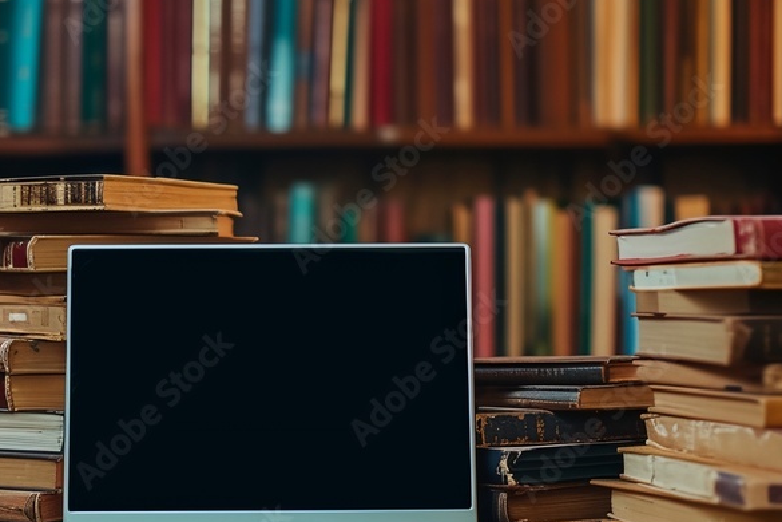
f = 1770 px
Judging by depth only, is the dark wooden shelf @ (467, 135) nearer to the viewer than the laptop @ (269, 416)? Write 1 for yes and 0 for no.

0

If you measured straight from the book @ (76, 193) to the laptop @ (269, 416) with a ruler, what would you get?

Approx. 0.25 meters.

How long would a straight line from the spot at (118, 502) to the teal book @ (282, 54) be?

Approx. 0.92 meters.

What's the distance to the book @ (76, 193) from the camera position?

Approx. 1.49 meters.

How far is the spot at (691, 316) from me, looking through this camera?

Approx. 1.42 meters.

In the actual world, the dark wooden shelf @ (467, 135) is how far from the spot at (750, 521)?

Approx. 0.96 meters.

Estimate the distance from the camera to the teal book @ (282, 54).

Approx. 2.22 meters.

